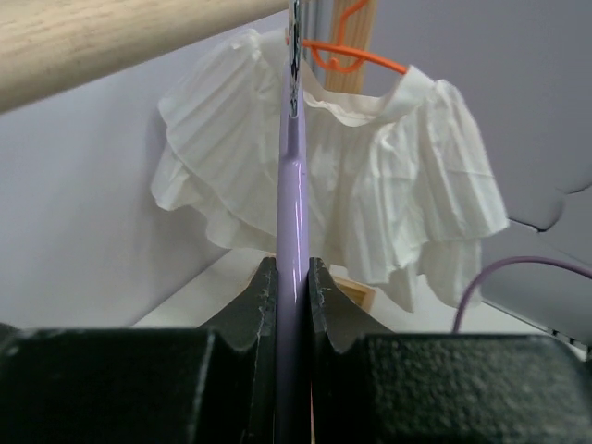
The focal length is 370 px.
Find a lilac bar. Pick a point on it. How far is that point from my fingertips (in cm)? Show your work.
Where the fingertips would meet: at (292, 263), depth ≈ 14.9 cm
Lilac bar: at (292, 381), depth ≈ 10.5 cm
Ahead = object depth - fingertip depth = 10.5 - 14.9 = -4.4 cm
Right of the fingertips ≈ 0.1 cm
Down from the fingertips ≈ 2.9 cm
Straight-line distance = sqrt(ahead^2 + right^2 + down^2) = sqrt((-4.4)^2 + 0.1^2 + 2.9^2) = 5.3 cm
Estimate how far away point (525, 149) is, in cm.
62.7
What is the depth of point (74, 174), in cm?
46.2
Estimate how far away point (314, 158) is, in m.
0.43
